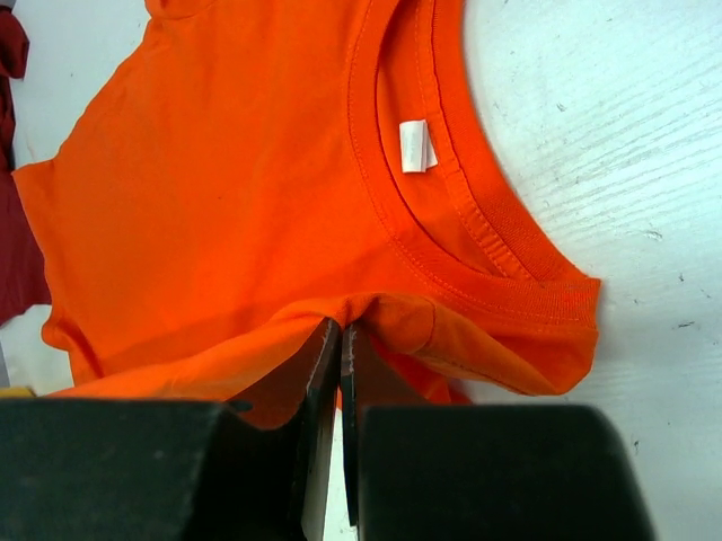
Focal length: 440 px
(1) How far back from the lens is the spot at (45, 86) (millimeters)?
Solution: 534 millimeters
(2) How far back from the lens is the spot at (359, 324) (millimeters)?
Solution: 151 millimeters
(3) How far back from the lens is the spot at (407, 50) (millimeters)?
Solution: 232 millimeters
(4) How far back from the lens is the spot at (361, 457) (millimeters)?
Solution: 32 millimeters
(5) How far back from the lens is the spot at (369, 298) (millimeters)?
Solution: 152 millimeters
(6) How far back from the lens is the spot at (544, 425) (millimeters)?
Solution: 33 millimeters
